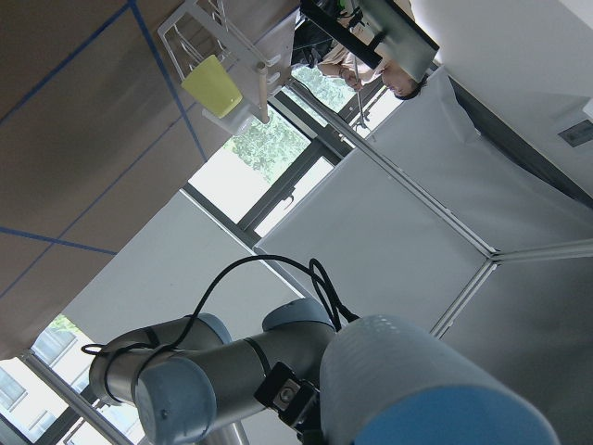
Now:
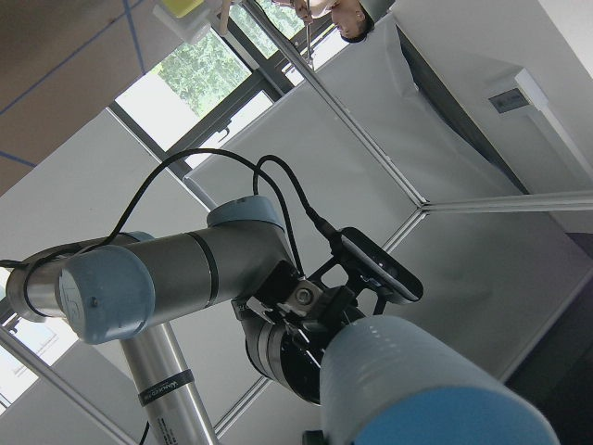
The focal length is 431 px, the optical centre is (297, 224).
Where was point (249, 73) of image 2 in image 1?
[309, 142]
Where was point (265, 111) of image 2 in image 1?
[324, 177]
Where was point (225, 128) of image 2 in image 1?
[290, 195]
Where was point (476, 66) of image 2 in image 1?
[538, 103]
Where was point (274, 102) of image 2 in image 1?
[334, 166]
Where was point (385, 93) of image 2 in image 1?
[446, 142]
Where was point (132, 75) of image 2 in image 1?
[195, 164]
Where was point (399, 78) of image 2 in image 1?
[459, 126]
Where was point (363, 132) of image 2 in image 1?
[419, 188]
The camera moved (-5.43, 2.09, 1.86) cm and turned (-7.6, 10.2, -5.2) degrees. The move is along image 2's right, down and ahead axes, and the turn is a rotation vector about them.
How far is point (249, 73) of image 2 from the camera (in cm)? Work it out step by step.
In image 1: (309, 142)
Lens distortion: small
Without the rotation = (309, 142) rotated by (7.6, -10.2, 5.2) degrees = (241, 78)
Disparity in x = 241 − 249 = -8 px, too small to triangulate
Depth ≈ 278.2 cm
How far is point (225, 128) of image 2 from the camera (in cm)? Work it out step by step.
In image 1: (290, 195)
Lens distortion: small
Without the rotation = (290, 195) rotated by (7.6, -10.2, 5.2) degrees = (217, 131)
Disparity in x = 217 − 225 = -8 px, too small to triangulate
Depth ≈ 273.0 cm
